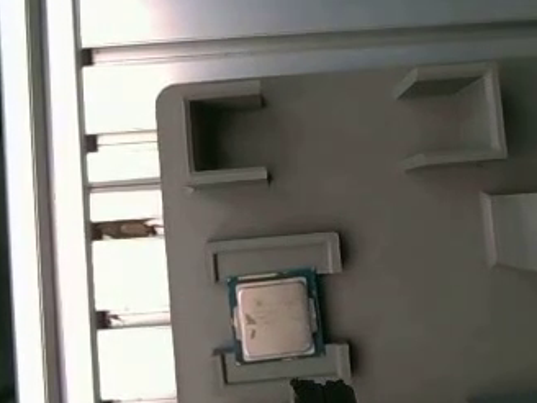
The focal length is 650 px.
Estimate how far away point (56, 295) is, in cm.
29.5
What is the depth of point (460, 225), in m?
0.288
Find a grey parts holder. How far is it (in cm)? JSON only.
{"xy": [460, 95], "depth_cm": 28.5}
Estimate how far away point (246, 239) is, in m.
0.276
